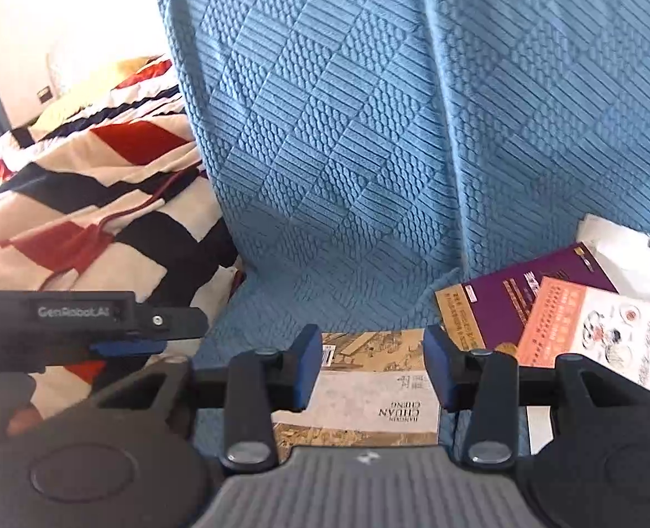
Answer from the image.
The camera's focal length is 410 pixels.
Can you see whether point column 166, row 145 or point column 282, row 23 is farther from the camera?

point column 166, row 145

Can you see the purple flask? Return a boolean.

false

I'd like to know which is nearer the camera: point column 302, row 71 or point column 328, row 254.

point column 302, row 71

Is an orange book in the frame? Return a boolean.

true

